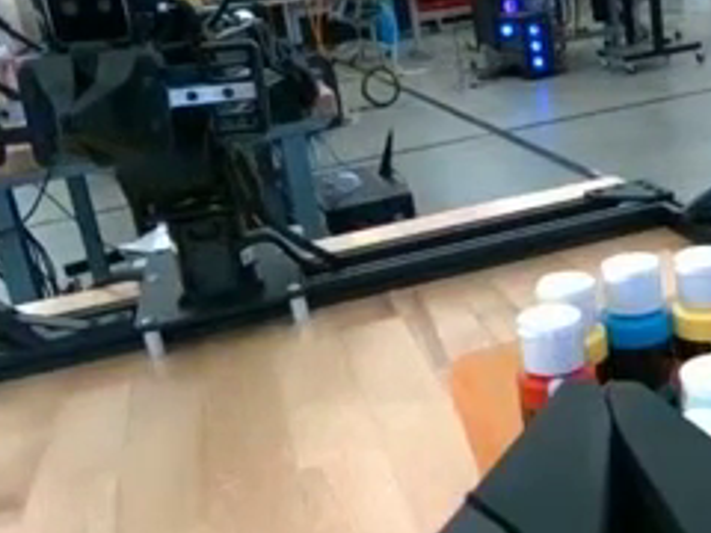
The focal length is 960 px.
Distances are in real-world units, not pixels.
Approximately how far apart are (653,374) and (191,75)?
1.042ft

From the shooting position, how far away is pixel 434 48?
511.3 centimetres

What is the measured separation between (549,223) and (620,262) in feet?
1.26

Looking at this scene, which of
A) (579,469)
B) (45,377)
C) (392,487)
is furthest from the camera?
(45,377)

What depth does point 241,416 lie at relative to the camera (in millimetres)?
601

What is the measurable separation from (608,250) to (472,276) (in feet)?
0.37

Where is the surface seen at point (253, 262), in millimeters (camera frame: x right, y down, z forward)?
(-76, -4, 775)

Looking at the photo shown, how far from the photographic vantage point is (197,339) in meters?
0.75

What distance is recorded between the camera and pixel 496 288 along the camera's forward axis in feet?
2.38

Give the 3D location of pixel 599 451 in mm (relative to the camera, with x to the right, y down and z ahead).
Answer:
(22, 16, 82)

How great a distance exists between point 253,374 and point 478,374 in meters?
0.25

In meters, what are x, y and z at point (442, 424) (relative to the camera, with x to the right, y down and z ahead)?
(0.050, 0.088, 0.536)

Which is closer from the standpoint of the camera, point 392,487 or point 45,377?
point 392,487

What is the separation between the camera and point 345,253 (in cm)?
82.2

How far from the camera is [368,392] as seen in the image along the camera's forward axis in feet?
1.95

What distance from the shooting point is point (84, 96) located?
525 millimetres

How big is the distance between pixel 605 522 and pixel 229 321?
0.68m

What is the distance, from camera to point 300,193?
7.496 feet

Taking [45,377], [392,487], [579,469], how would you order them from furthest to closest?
[45,377]
[392,487]
[579,469]

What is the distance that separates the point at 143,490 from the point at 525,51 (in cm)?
473.2

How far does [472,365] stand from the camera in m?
0.45
